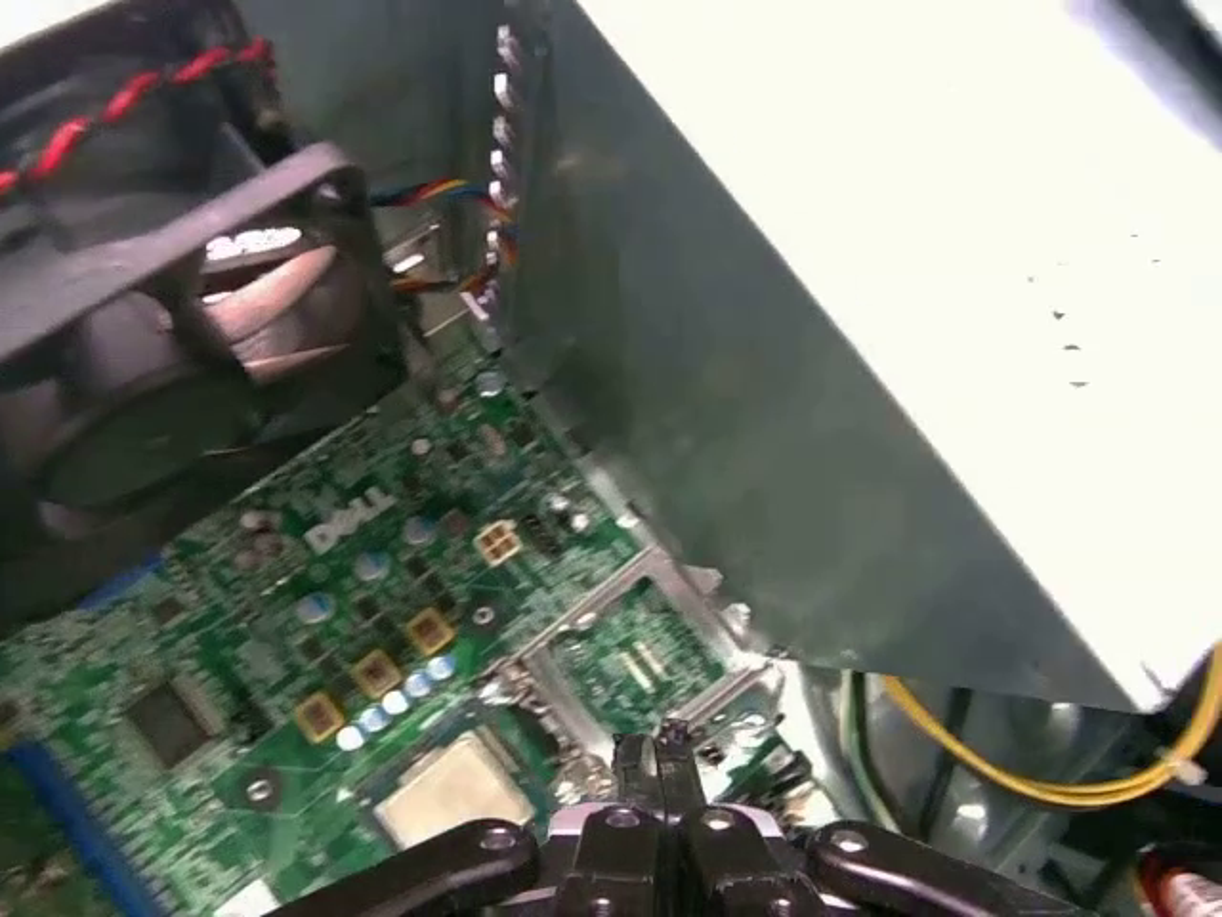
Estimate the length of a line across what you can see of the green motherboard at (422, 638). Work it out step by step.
Physical span ~ 16.1 cm
Opposite edges: (113, 839), (613, 515)
Span in the image = sqrt((613 - 113)**2 + (839 - 515)**2) = 596 px
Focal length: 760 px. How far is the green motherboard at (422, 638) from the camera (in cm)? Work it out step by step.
Distance from the camera = focal length * physical span / span in the image = 760 * 16.1 / 596 = 20.5 cm
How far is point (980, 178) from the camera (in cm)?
11.1
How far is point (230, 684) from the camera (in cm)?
20.8
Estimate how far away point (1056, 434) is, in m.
0.105
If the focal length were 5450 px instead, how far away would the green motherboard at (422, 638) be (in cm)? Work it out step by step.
Distance from the camera = focal length * physical span / span in the image = 5450 * 16.1 / 596 = 147.2 cm
